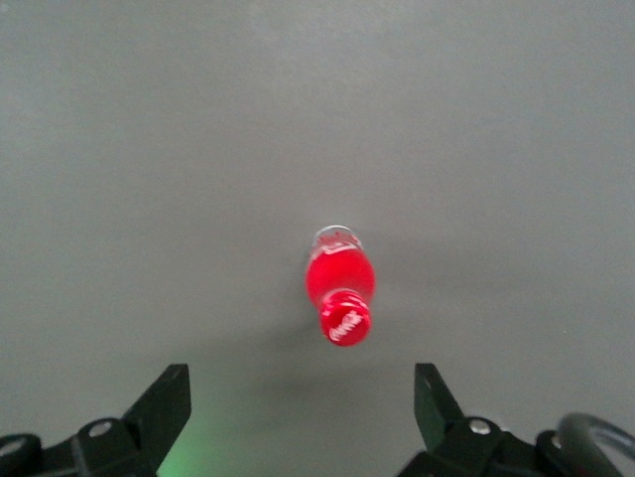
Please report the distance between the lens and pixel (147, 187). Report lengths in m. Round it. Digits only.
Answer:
0.37
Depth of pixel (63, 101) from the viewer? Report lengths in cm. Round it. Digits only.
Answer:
36
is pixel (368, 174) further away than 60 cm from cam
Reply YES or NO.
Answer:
NO.
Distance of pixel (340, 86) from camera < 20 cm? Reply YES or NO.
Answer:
NO.
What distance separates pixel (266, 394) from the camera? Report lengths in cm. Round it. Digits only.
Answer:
41
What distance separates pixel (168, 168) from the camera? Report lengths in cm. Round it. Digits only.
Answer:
37
